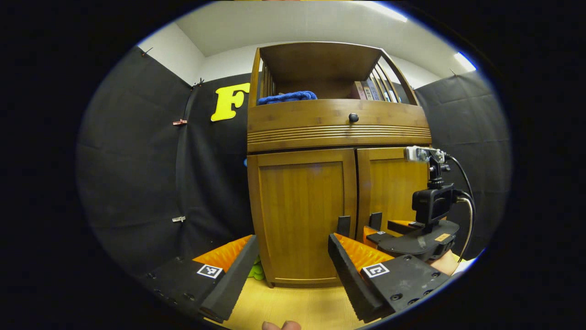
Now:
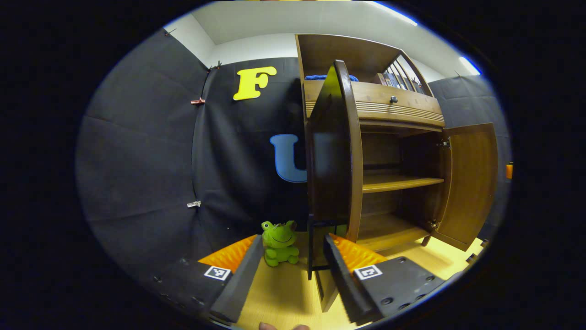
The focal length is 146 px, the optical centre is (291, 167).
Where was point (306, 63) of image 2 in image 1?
[275, 78]
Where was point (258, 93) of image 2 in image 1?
[233, 113]
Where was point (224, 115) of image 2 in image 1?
[203, 136]
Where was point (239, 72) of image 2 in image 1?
[217, 91]
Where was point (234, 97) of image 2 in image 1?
[212, 118]
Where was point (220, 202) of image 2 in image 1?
[202, 218]
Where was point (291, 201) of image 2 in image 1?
hidden
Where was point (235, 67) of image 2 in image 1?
[214, 85]
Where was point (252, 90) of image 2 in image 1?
[228, 111]
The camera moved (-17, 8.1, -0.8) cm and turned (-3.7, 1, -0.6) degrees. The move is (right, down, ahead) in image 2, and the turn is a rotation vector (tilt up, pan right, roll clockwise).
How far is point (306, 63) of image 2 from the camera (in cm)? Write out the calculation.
Match in image 1: (275, 78)
Lens distortion: too large to triangulate
Estimated depth ≈ 69.7 cm
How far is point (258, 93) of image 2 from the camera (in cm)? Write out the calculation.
Match in image 1: (233, 113)
Lens distortion: too large to triangulate
Estimated depth ≈ 81.4 cm
